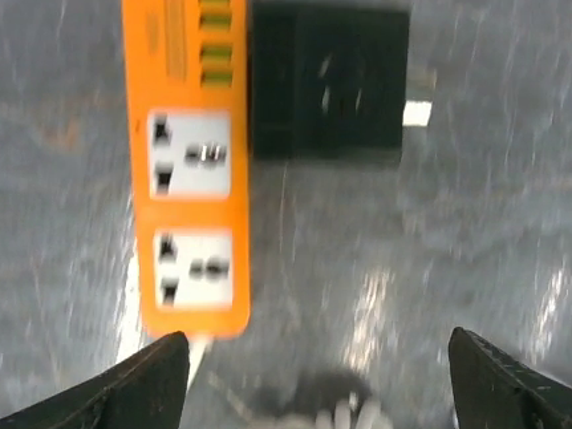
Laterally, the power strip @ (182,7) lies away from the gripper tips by 2.1 inches left.
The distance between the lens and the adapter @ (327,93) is 7.5 inches.
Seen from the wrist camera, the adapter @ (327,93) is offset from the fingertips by 0.1 inches right.
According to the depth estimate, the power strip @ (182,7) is 8.1 inches from the camera.
